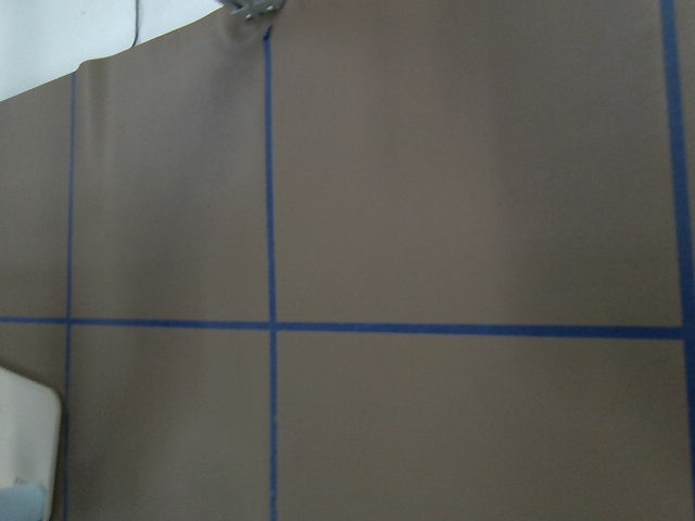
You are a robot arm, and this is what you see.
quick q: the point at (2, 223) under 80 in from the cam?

Yep.

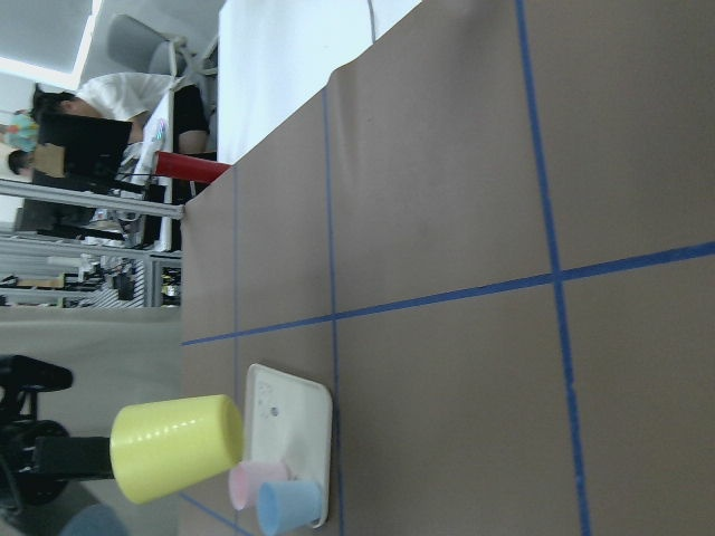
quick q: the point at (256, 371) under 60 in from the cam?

Yep.

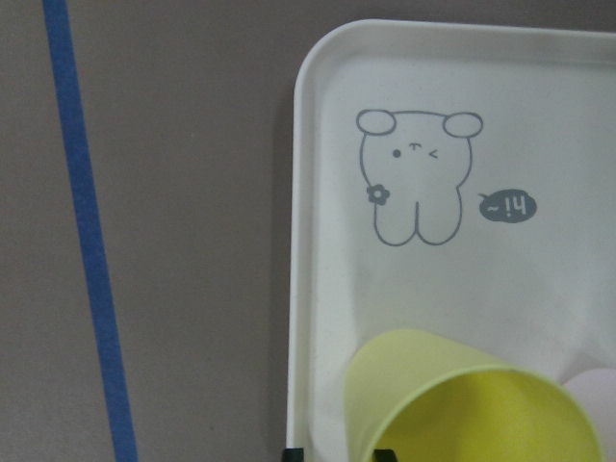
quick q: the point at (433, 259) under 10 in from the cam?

Yep.

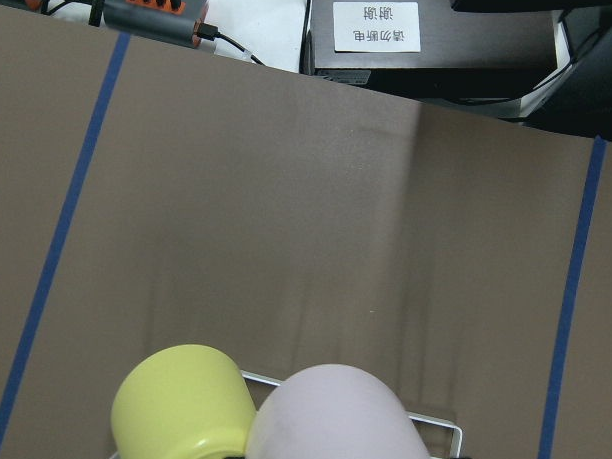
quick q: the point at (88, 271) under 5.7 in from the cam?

Nope.

